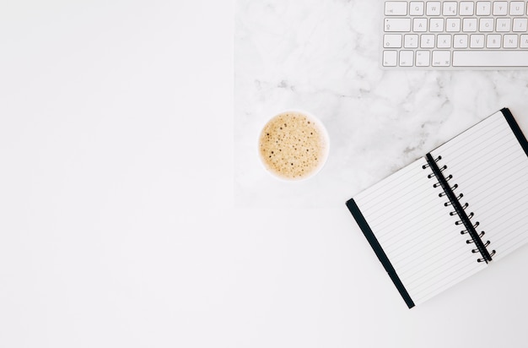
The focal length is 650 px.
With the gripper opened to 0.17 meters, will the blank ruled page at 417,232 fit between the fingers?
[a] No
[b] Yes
[b]
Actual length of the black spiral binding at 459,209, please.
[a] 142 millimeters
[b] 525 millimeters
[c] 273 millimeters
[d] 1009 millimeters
[a]
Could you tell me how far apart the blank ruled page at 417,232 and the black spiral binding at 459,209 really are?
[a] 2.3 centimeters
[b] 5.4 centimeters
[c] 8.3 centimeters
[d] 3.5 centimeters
[b]
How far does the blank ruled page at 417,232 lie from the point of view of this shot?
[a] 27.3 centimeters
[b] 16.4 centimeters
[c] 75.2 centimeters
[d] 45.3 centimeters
[c]
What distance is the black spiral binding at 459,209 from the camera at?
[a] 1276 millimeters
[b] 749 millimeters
[b]
